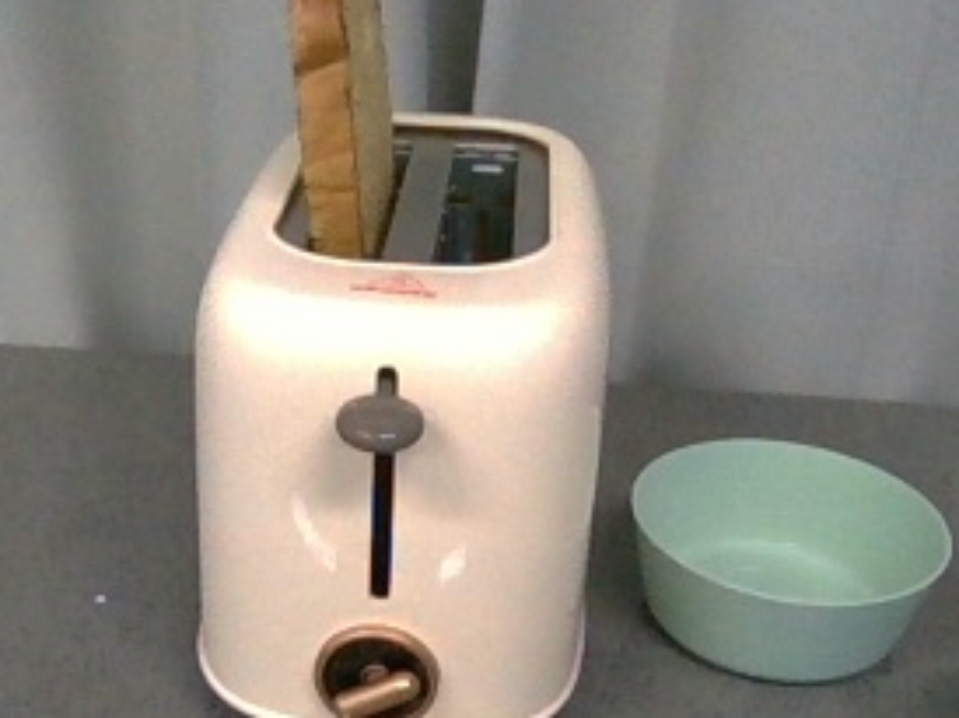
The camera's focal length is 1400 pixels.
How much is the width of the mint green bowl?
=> I'd say 11.5 cm.
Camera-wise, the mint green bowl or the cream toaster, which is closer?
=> The cream toaster is nearer.
